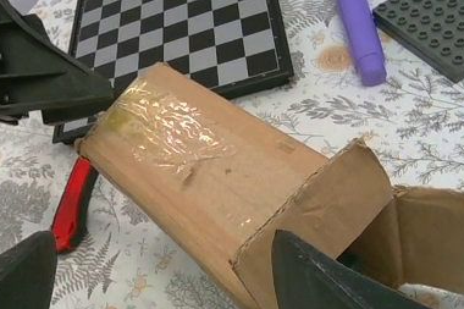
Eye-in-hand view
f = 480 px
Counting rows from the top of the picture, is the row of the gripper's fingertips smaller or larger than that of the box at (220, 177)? Larger.
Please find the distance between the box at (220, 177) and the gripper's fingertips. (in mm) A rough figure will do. 159 mm.
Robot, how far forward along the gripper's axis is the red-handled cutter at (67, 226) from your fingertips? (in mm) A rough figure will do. 225 mm.
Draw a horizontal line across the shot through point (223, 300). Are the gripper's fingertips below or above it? Above.
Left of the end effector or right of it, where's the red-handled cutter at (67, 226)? Left.
